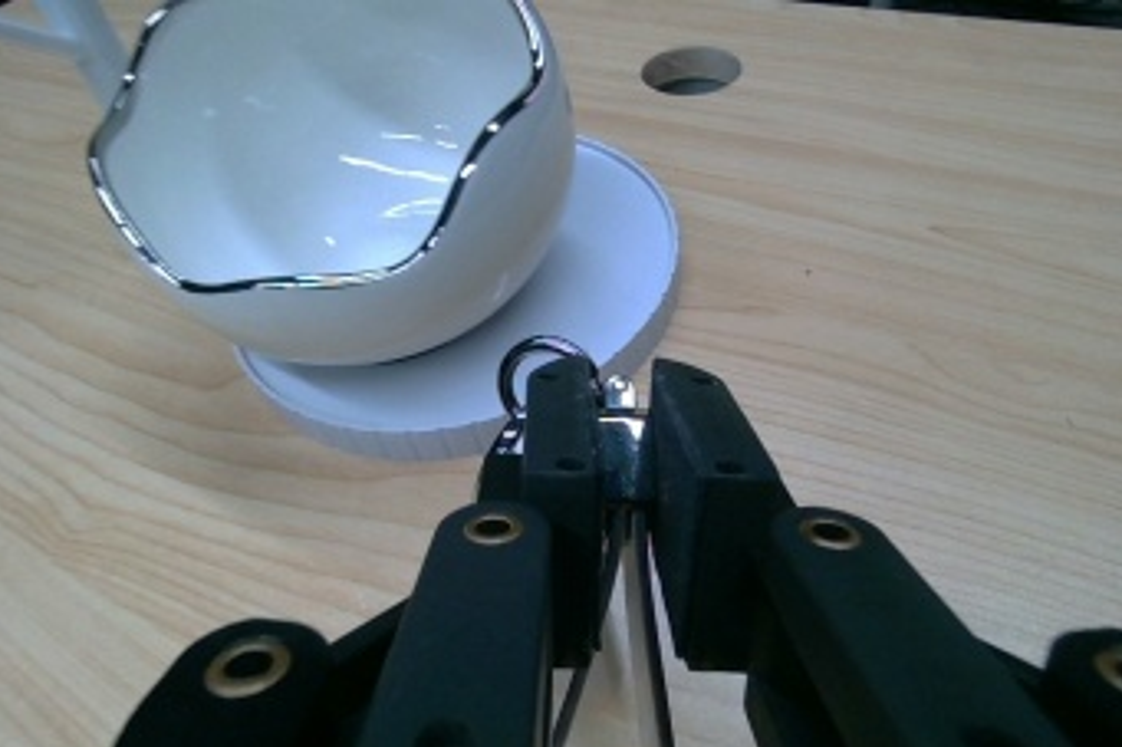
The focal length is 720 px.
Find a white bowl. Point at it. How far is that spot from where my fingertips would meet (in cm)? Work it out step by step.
Where the fingertips would meet: pixel (617, 449), depth ≈ 11.2 cm
White bowl: pixel (333, 143), depth ≈ 26.6 cm
Forward = object depth − fingertip depth = 26.6 − 11.2 = 15.4 cm
Right of the fingertips ≈ -9.3 cm
Down from the fingertips ≈ -10.3 cm
Straight-line distance = √(forward² + right² + down²) = √(15.4² + (-9.3)² + (-10.3)²) = 20.7 cm
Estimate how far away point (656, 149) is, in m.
0.317
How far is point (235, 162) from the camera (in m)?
0.251
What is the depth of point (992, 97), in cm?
31.3
